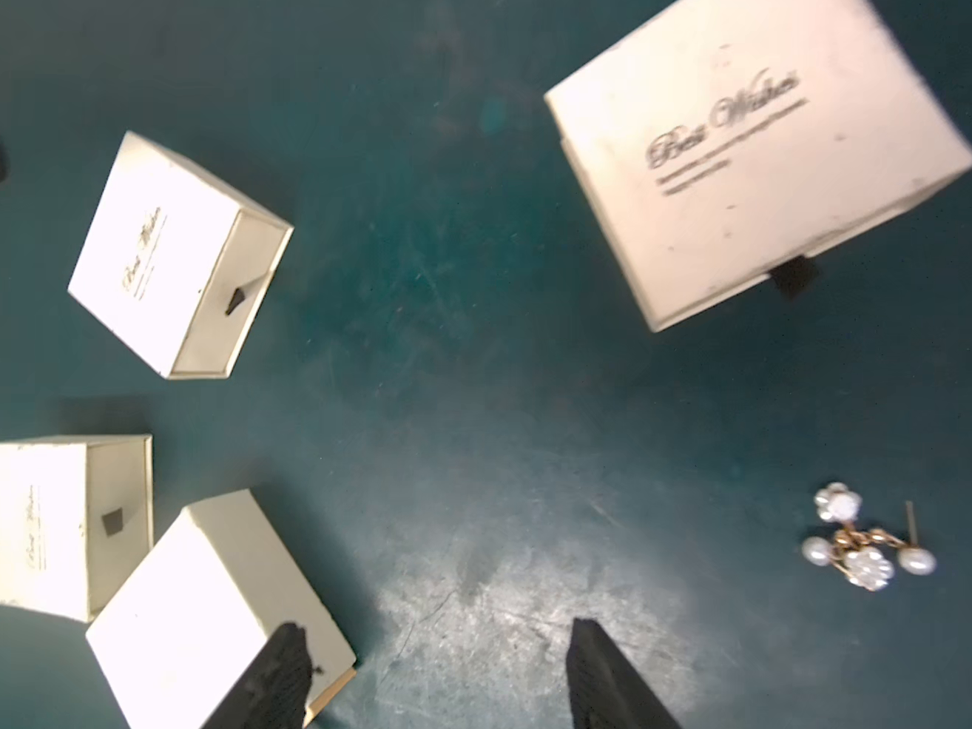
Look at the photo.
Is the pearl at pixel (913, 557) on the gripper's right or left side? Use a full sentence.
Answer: To reach the pearl at pixel (913, 557), the hand has to go right.
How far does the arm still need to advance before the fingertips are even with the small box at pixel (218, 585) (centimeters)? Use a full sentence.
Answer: Depth-wise, along the approach, the small box at pixel (218, 585) lies in front of the fingers by 8.5 cm.
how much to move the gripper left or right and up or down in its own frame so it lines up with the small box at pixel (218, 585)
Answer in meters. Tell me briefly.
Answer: Shift 0.083 m to the left and 0.077 m down.
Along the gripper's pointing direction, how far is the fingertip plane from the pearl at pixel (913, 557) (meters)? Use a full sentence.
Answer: Looking down the gripper's axis, the fingertips are behind the pearl at pixel (913, 557) by 0.048 m.
